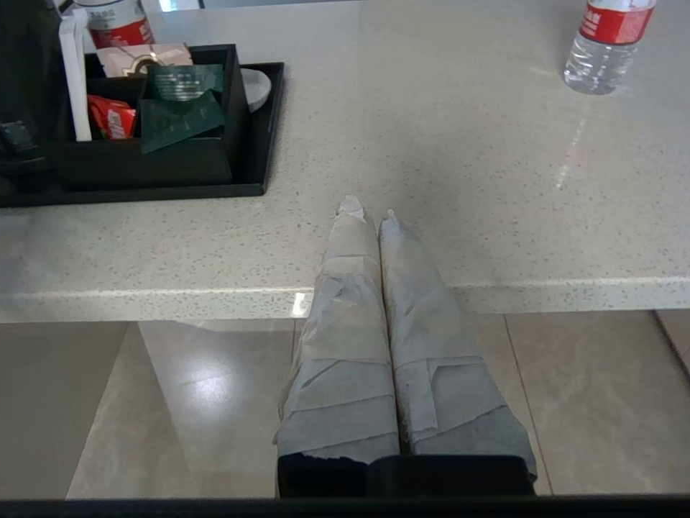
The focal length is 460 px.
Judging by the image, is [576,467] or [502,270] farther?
[576,467]

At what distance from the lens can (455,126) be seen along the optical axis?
1.467 ft

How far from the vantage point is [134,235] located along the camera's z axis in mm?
364

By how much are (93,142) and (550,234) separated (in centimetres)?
37.2

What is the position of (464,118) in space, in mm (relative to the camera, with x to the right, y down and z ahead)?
(118, -138, 456)

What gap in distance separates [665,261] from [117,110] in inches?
17.40

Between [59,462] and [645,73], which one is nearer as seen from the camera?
[645,73]

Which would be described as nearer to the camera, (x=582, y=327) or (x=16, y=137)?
(x=16, y=137)

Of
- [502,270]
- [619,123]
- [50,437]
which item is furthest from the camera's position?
[50,437]

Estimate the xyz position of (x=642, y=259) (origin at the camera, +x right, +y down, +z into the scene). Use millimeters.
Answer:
(214, 0, 332)

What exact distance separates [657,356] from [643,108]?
0.940m

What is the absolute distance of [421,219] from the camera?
1.194ft

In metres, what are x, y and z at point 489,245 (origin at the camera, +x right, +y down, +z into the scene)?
(0.107, -0.010, 0.344)

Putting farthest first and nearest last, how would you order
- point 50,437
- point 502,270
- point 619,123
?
1. point 50,437
2. point 619,123
3. point 502,270

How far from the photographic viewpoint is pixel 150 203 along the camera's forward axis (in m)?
0.389

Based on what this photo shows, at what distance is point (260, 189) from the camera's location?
383mm

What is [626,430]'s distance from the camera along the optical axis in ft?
3.417

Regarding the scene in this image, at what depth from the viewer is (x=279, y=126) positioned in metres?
0.460

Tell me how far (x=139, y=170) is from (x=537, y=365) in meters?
1.069

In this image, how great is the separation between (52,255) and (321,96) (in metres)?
0.300

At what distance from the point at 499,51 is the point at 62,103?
470 millimetres

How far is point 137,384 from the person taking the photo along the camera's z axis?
1.210 meters

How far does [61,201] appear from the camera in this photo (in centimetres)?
39.0
